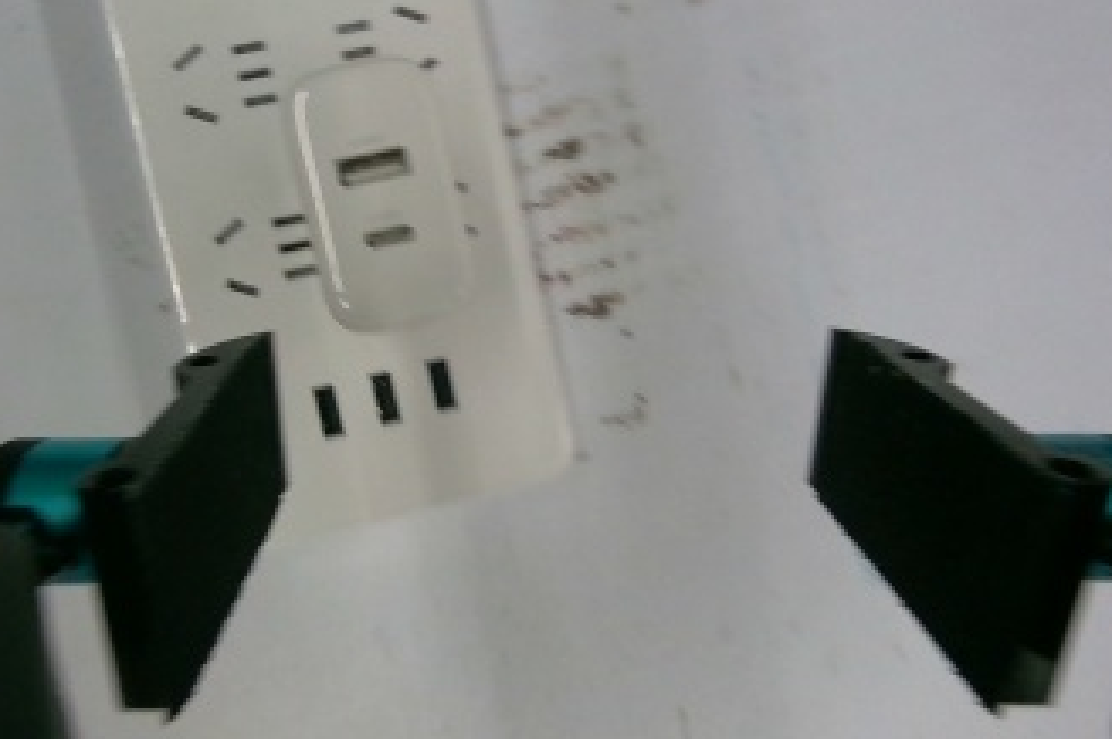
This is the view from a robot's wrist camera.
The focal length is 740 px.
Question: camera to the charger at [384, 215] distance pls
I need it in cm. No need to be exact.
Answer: 18 centimeters

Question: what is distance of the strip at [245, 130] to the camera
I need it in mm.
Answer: 175 millimeters

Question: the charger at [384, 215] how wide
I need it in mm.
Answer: 35 millimeters

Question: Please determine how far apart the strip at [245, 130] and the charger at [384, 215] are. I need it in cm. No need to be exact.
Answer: 4 centimeters

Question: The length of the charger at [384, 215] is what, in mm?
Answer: 64 millimeters

